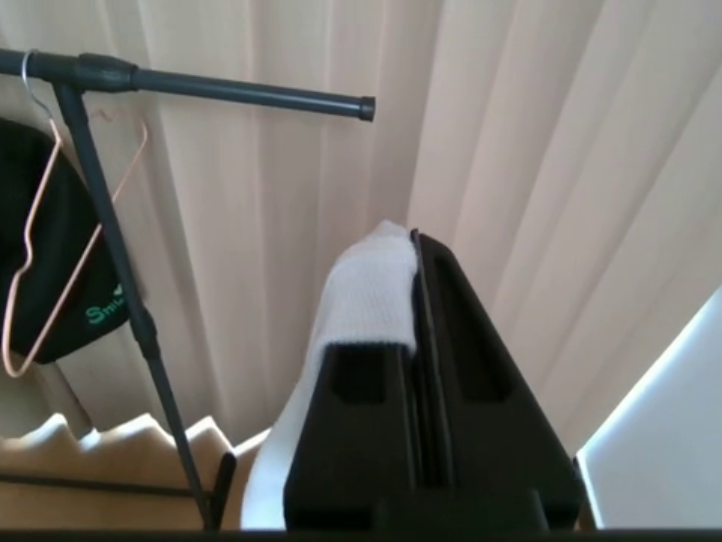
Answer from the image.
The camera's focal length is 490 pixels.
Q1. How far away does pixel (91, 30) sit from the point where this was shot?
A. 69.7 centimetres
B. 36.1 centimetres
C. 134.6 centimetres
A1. A

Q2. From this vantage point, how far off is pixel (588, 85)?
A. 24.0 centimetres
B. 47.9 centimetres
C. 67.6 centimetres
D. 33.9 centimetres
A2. C

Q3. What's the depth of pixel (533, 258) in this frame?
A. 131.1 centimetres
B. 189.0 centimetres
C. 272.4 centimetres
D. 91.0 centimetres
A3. D

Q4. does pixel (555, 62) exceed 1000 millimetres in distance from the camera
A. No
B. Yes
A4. A

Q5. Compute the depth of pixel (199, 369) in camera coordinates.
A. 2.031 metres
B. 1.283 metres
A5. B

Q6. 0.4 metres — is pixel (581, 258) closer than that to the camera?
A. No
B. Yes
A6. A

